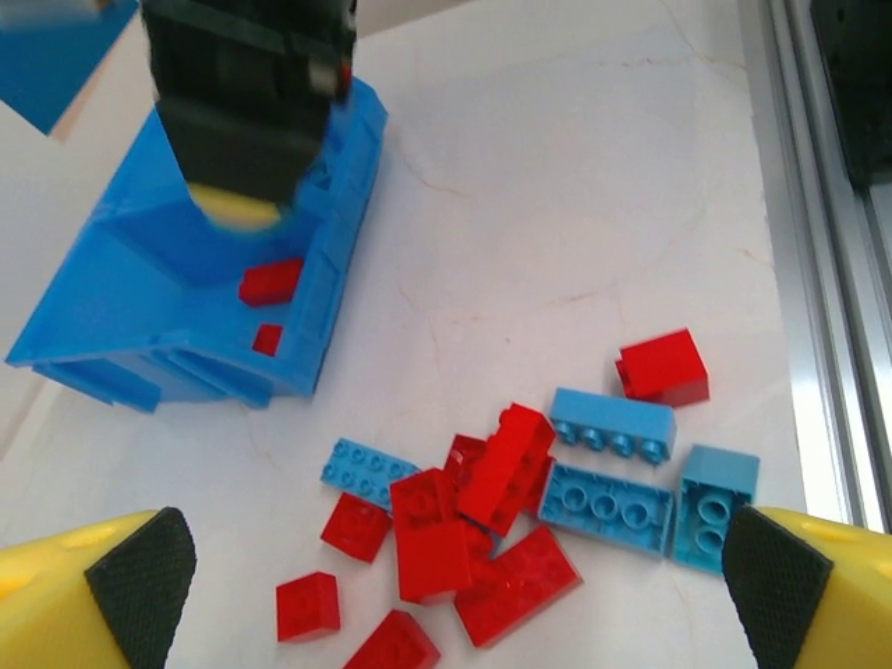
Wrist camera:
To switch this shot from landscape to portrait, suppose you rotate it a quarter turn to the left, counterclockwise. Would the long red lego seen at (494, 495) then sit above or below the red plastic brick seen at (308, 612)? Answer: above
Reading the photo right to left like a line of Arabic text, do you come to the shallow translucent blue plastic bin seen at (141, 324) before or after the photo's centre? Answer: after
Leave the rightmost of the two items and take the other. Which one gets taken, the red plastic brick seen at (308, 612) or the long red lego seen at (494, 495)? Answer: the red plastic brick
